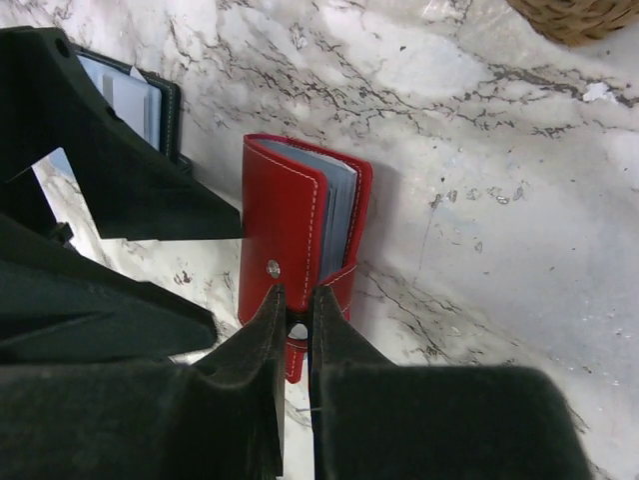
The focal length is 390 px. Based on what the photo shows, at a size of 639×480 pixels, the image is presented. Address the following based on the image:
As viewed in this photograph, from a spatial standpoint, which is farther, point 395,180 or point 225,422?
point 395,180

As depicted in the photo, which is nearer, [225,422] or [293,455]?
[225,422]

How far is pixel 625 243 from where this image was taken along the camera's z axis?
13.3cm

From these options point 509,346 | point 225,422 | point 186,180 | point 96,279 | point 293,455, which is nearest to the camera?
point 225,422

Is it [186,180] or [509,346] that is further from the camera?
[186,180]

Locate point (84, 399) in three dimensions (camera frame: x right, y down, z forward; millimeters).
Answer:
(-20, 13, 32)

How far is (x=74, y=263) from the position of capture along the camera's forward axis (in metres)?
0.12

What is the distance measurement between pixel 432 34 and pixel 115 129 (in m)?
0.14

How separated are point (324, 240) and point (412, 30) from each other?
8.9 centimetres

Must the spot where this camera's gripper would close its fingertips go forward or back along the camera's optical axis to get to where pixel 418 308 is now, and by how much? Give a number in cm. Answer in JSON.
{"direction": "forward", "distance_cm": 3.6}

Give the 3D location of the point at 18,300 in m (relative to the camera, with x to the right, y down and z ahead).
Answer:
(-0.093, 0.018, 0.118)

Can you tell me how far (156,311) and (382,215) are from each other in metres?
0.10

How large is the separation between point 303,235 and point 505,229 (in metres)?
0.08

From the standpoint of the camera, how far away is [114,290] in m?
0.12

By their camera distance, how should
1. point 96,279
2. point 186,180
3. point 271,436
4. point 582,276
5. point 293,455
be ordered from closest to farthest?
point 271,436, point 96,279, point 582,276, point 186,180, point 293,455

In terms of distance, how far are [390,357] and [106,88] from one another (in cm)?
24.9

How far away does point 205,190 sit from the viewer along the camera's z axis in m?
0.20

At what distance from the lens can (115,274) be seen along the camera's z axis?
12.5 centimetres

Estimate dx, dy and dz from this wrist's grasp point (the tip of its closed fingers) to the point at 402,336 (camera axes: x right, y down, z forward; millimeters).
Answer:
(46, 27, 46)

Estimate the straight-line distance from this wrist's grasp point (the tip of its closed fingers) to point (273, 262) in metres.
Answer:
0.04

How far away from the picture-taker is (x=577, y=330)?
149mm

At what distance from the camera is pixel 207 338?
139 mm

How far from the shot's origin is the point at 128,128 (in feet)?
0.61

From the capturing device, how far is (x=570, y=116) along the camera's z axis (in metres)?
0.13

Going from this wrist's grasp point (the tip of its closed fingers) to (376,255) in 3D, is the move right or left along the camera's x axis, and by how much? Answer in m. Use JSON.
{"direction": "right", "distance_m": 0.032}

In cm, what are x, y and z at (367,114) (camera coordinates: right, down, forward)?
(2.0, -5.6, 17.2)

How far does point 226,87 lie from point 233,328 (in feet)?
0.51
